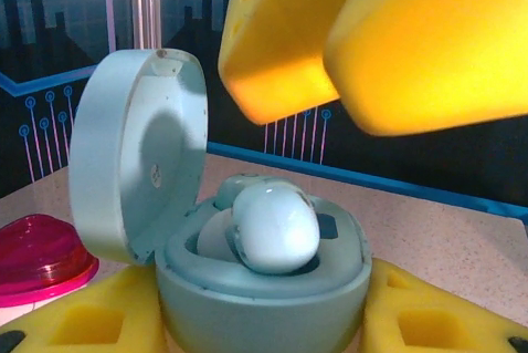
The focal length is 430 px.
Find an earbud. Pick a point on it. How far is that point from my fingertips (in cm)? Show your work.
Where the fingertips would meet: at (263, 289), depth: about 9.3 cm
Earbud: at (271, 225), depth: about 6.4 cm
Forward = object depth - fingertip depth = 6.4 - 9.3 = -2.9 cm
Right of the fingertips: about 0.1 cm
Down from the fingertips: about -2.0 cm
Total distance = sqrt(forward^2 + right^2 + down^2) = sqrt((-2.9)^2 + 0.1^2 + (-2.0)^2) = 3.5 cm
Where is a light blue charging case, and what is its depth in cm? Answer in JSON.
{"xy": [249, 324], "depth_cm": 6.1}
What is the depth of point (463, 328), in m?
0.07
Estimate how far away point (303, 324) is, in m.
0.06
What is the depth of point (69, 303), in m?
0.07
